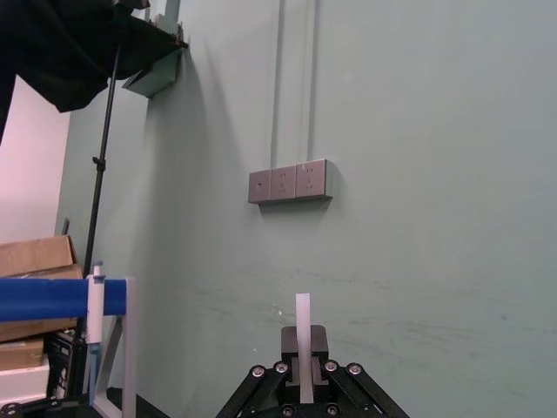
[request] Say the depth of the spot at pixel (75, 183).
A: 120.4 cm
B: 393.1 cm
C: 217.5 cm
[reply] C
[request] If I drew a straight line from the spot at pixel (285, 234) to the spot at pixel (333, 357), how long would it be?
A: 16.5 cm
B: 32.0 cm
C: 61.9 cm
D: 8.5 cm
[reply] B
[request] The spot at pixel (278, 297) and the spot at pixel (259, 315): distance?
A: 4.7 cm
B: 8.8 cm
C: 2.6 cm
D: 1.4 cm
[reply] B
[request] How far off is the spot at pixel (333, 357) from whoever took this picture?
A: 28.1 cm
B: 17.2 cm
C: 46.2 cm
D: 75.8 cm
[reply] D
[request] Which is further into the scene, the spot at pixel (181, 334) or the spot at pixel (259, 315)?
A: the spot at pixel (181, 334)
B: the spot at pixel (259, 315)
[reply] A
